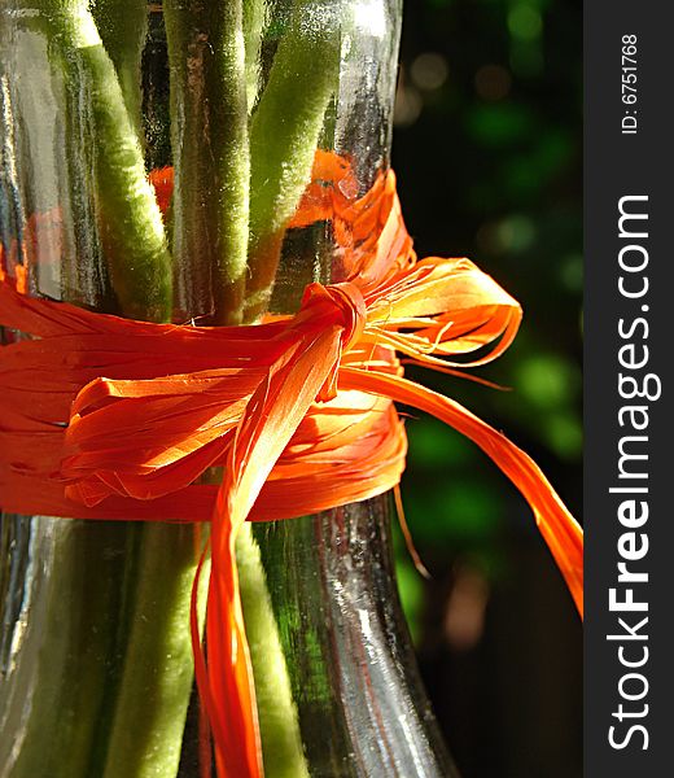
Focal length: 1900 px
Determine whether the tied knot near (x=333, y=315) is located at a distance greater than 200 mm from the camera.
yes
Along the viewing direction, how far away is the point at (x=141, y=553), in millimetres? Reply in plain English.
Judging by eye, the point at (x=141, y=553) is 326 mm from the camera.
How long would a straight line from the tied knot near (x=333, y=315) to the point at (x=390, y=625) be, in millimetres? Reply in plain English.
The 3D distance between the tied knot near (x=333, y=315) and the point at (x=390, y=625) comes to 67 mm.
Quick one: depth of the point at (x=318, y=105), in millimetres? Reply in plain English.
Seen from the camera, the point at (x=318, y=105) lies at a depth of 324 mm.
